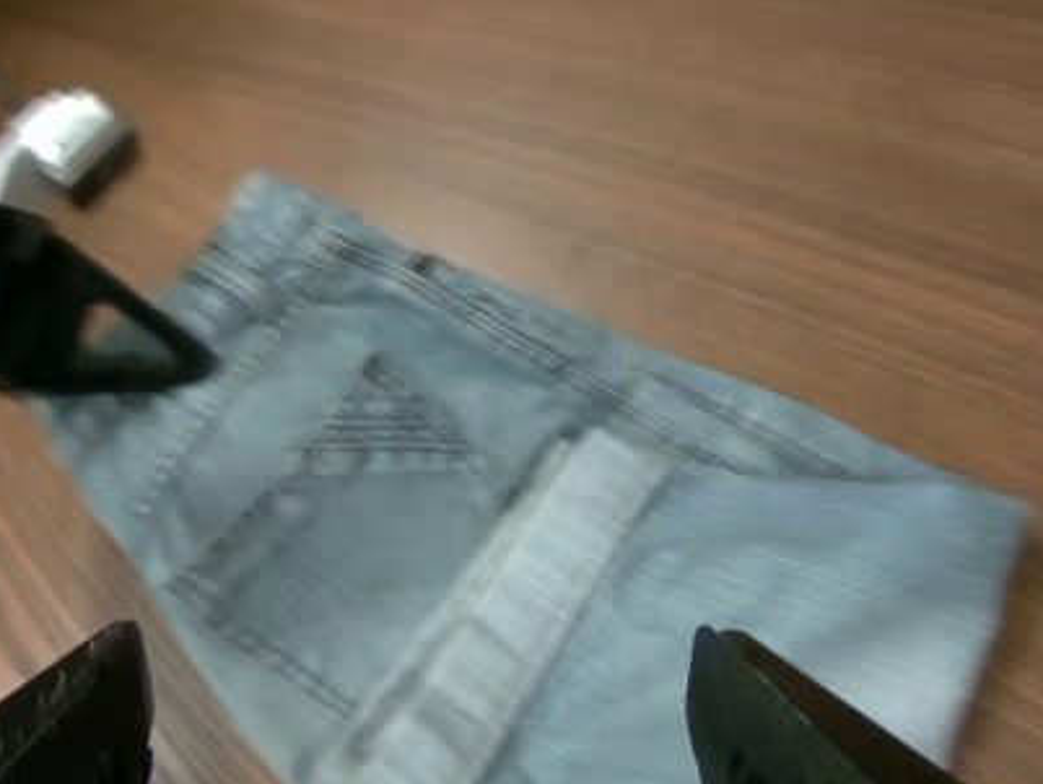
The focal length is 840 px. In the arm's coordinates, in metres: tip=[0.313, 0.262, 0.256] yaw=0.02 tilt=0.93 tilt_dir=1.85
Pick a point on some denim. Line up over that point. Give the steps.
Denim: at (442, 515)
Spot straight below the gripper: (666, 739)
Offset right in the picture ≈ -0.091 m
Offset up in the picture ≈ 0.096 m
Picture right, in the arm's axes = (cos(yaw), sin(yaw)) = (cos(0.02), sin(0.02)) = (1.000, 0.020)
Picture up, in the arm's axes = (-sin(yaw), cos(yaw)) = (-0.020, 1.000)
Move = offset right × picture right + offset up × picture up = -0.091 × (1.000, 0.020) + 0.096 × (-0.020, 1.000) = (-0.093, 0.094) m
Target = tip + move = (0.313, 0.262) + (-0.093, 0.094) = (0.220, 0.356) m
Distance to move = √((-0.093)² + 0.094²) = 0.132 m
Lined up to begin with (within 0.02 m)? 0.132 ≥ 0.02, so no
